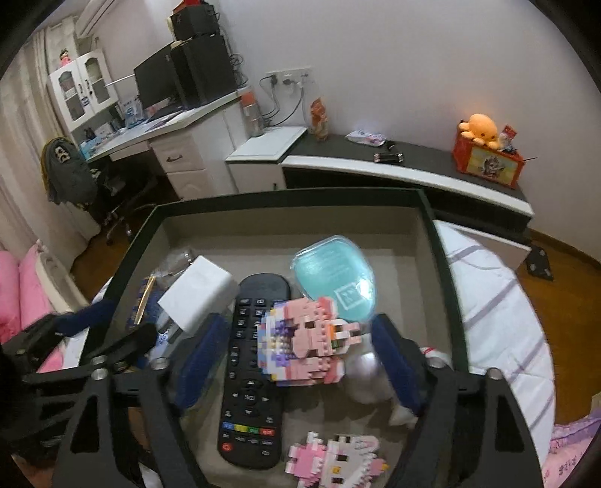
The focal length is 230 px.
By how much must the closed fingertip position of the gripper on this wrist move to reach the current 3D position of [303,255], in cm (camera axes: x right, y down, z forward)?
(0.4, -3.8, 4.1)

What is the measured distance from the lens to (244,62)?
2.997 feet

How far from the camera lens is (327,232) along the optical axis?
221 mm

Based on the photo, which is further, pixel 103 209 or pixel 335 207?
pixel 103 209

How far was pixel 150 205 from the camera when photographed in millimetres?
1682

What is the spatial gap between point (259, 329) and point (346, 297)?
0.199 feet

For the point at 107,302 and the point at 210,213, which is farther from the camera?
the point at 210,213

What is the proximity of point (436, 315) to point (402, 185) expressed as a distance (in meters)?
0.819

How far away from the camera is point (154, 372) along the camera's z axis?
0.065m

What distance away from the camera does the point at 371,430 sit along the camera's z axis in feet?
0.383

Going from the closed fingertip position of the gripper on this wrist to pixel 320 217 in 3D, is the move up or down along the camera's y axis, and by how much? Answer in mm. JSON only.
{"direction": "up", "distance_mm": 73}

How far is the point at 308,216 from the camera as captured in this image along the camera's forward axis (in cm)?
21.3

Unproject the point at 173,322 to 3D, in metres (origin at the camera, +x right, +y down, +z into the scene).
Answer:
(-0.089, 0.047, 0.147)

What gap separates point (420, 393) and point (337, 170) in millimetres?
928

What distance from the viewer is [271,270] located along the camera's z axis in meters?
0.215

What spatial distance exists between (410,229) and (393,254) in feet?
0.094

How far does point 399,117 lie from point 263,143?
0.706 m

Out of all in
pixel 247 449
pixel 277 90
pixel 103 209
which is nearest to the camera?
pixel 247 449

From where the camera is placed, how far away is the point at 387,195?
7.35 inches

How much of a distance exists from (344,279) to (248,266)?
0.336ft

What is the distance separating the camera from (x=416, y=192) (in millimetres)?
177

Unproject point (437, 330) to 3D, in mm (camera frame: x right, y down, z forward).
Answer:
(97, 50, 132)

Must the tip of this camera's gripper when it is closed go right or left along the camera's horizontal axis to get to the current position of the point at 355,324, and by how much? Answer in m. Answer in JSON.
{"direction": "right", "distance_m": 0.032}

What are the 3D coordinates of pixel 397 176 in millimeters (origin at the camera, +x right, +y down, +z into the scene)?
(394, -312, 799)

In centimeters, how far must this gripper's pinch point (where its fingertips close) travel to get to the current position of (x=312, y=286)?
3.5

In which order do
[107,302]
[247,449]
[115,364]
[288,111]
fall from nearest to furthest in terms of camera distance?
[115,364] → [247,449] → [107,302] → [288,111]

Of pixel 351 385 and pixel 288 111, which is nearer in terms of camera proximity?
pixel 351 385
